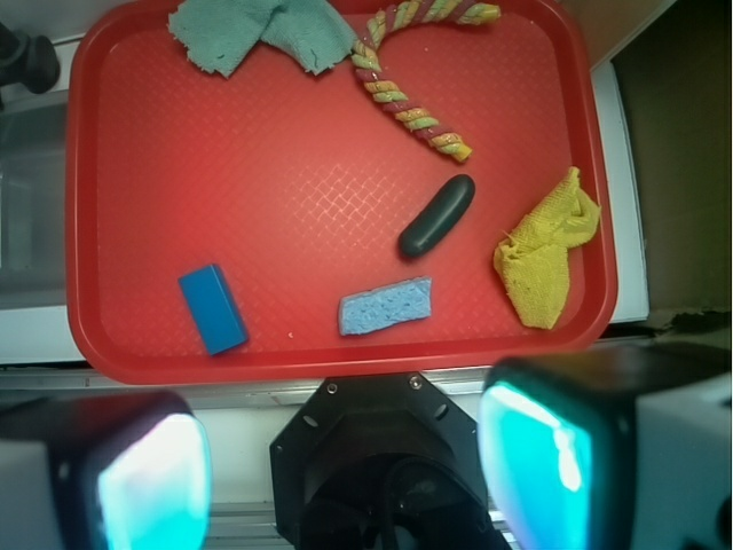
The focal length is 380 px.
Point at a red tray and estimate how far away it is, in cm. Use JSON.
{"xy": [285, 229], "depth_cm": 27.3}
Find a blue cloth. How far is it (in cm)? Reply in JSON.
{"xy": [258, 29], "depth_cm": 27.3}
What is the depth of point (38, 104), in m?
0.278
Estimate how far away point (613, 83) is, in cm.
29.4
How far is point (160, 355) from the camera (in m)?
0.266
